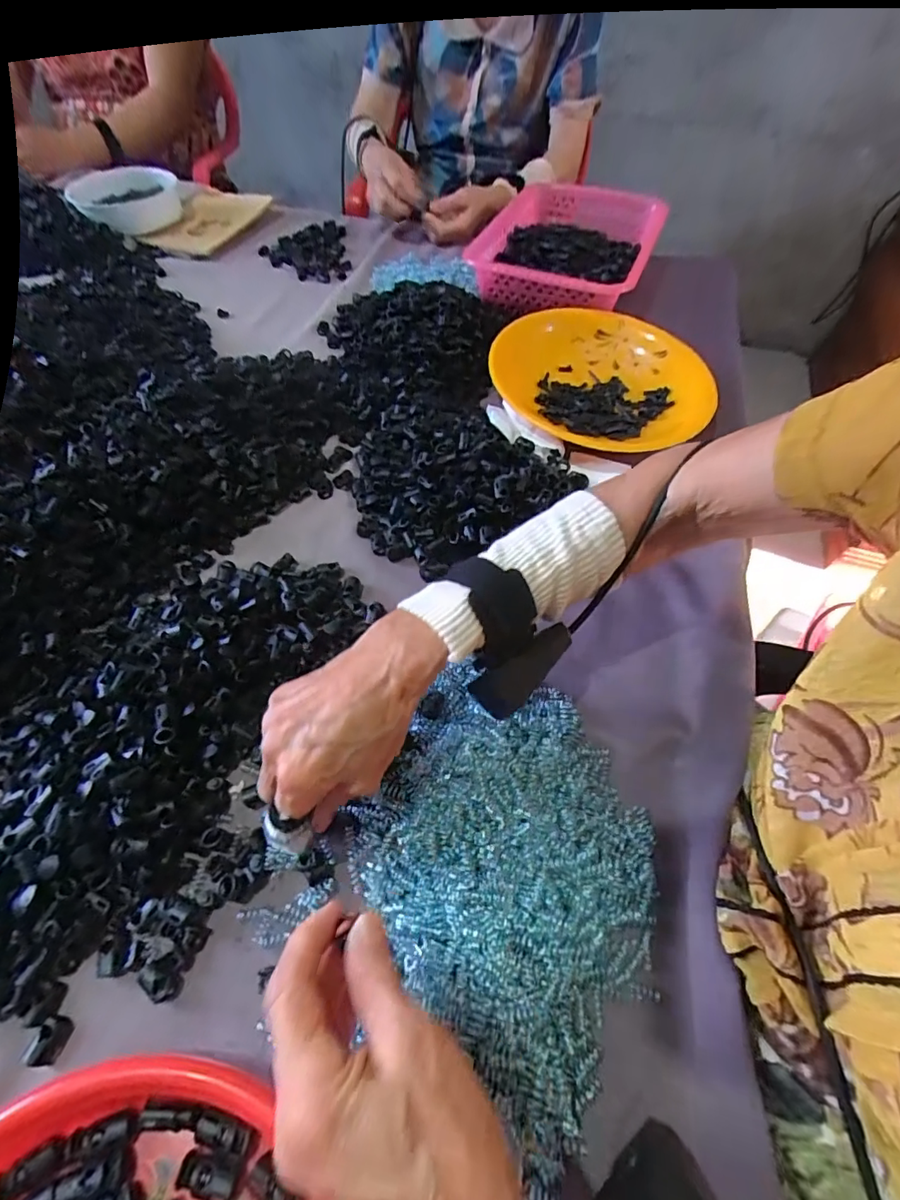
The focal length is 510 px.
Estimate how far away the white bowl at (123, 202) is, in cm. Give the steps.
Endpoints: (65, 199), (177, 180)
Physical size ≈ 18.6 cm
Apparent size = √((177 − 65)² + (199 − 180)²) = 114 px
Depth = focal length × physical size ÷ apparent size = 510 × 18.6 ÷ 114 = 83.2 cm
